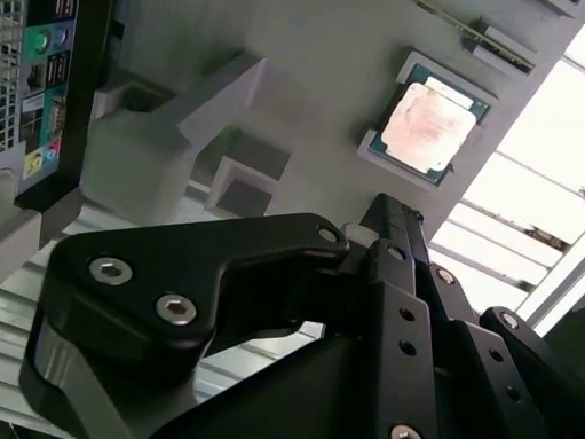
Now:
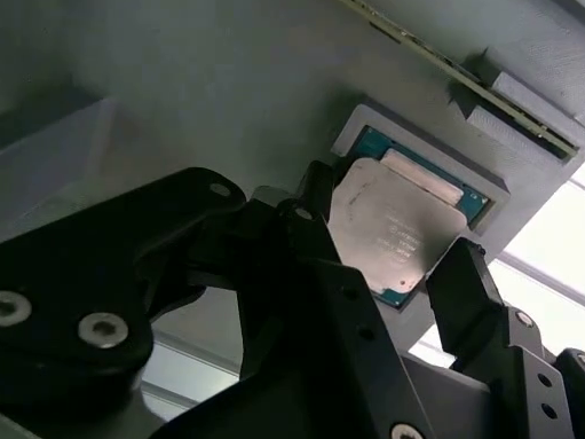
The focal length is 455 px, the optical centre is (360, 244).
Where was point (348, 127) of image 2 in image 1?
[406, 65]
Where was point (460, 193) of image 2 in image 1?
[471, 102]
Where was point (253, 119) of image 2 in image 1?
[348, 66]
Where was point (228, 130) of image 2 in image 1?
[332, 73]
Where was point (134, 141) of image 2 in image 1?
[275, 84]
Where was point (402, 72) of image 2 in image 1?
[434, 32]
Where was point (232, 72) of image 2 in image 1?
[337, 38]
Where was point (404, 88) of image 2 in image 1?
[436, 42]
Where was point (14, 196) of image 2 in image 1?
[232, 106]
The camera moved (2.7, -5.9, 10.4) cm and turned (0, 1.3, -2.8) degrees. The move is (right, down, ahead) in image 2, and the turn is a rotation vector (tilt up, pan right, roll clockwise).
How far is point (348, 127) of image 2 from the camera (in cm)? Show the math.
Match in image 1: (406, 65)
Lens distortion: small
With the camera's turn undone = (406, 65) rotated by (0, -1.3, 2.8) degrees = (404, 68)
Disparity in y = 68 - 127 = -59 px
Pixels from centre = 68 - 244 = -176 px
Depth = (focal length · move down - pixels from centre · move ahead) / disparity = (455 · (-5.9) - (-176) · 10.4) / (-59) = (-2684.5 - (-1830.4)) / (-59) = -854.1 / (-59) = 14.5 cm
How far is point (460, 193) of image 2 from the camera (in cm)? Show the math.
Match in image 1: (471, 102)
Lens distortion: small
With the camera's turn undone = (471, 102) rotated by (0, -1.3, 2.8) degrees = (467, 108)
Disparity in y = 108 - 193 = -85 px
Pixels from centre = 108 - 244 = -136 px
Depth = (focal length · move down - pixels from centre · move ahead) / disparity = (455 · (-5.9) - (-136) · 10.4) / (-85) = (-2684.5 - (-1414.4)) / (-85) = -1270.1 / (-85) = 14.9 cm
